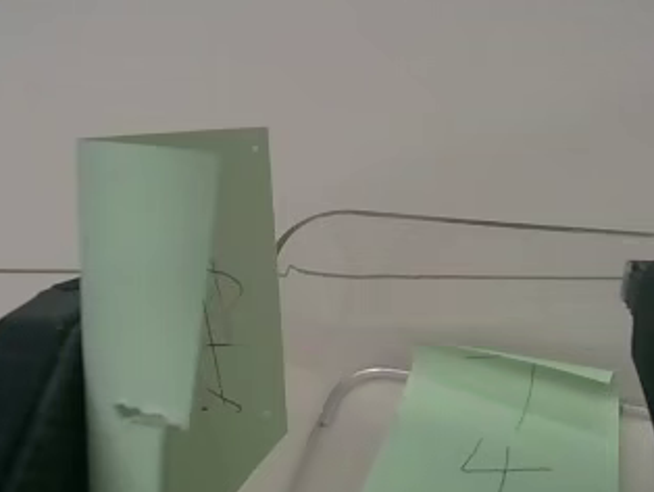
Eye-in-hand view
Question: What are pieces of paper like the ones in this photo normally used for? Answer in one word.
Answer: Writing

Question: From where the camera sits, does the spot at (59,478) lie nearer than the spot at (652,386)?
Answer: Yes.

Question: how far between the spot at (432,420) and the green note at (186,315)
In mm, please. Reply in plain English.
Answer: Straight-line distance, the spot at (432,420) to the green note at (186,315): 157 millimeters.

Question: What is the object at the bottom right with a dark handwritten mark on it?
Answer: A green paper note

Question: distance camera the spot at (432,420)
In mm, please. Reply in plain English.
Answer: The spot at (432,420) is at a depth of 215 millimeters.

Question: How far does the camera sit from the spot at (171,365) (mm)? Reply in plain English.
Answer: The camera is separated from the spot at (171,365) by 68 millimeters.

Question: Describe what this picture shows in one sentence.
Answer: Two pale green sheets of paper with dark handwritten marks are in front of a plain light surface, with dark gripper parts at the left and right edges.

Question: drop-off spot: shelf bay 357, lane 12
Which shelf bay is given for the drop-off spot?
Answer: Shelf bay 357

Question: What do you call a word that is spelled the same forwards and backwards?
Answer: A word that reads the same in both directions is called a palindrome.

